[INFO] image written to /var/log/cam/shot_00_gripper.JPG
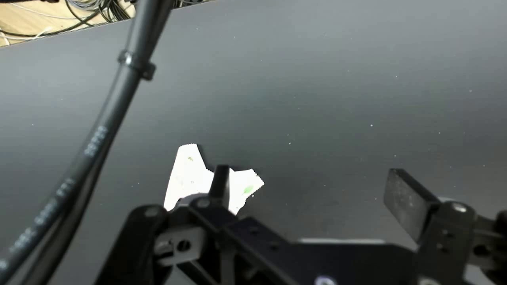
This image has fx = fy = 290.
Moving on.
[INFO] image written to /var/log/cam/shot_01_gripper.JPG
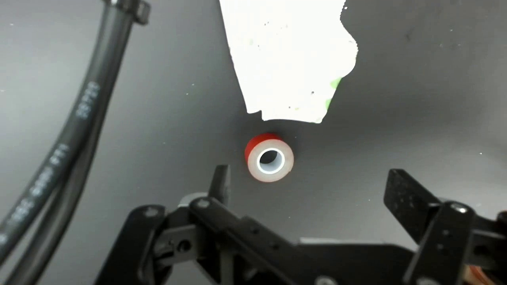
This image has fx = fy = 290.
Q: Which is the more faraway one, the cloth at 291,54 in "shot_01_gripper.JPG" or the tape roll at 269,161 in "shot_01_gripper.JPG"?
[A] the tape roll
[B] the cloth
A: [A] the tape roll
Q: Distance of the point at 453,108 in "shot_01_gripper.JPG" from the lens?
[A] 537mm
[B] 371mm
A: [B] 371mm
